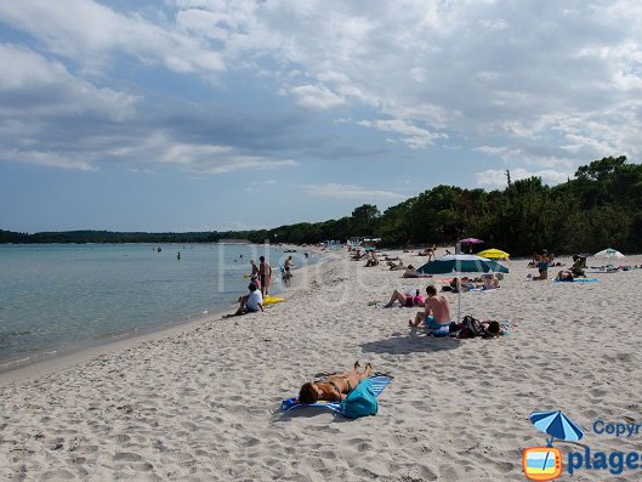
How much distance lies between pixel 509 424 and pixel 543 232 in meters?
33.9

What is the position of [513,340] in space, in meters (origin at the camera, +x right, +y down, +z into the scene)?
(3.32, 1.71, 8.74)

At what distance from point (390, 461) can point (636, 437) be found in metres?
2.30

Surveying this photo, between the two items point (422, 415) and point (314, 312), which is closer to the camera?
point (422, 415)

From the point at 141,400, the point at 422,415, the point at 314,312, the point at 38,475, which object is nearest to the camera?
the point at 38,475

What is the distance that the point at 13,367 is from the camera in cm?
1110

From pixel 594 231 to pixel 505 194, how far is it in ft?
24.8

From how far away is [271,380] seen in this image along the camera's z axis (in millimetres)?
7157

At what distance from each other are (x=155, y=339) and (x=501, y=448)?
1077 cm

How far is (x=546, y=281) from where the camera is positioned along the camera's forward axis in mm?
18880

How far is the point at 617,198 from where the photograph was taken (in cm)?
5109

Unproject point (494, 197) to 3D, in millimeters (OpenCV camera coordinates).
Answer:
(19192, -4817, 56164)

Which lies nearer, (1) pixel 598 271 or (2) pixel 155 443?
(2) pixel 155 443

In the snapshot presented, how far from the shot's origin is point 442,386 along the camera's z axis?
6.47 metres

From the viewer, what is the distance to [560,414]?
12.4 ft

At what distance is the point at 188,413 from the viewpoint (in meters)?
5.95

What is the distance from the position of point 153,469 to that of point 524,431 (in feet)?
11.4

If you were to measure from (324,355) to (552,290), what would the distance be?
993cm

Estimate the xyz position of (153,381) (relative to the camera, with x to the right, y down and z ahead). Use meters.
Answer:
(-2.50, 2.10, 7.58)

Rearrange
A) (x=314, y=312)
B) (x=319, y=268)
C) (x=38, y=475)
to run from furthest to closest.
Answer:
1. (x=319, y=268)
2. (x=314, y=312)
3. (x=38, y=475)

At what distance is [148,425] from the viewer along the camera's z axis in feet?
18.4

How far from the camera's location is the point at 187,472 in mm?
4438
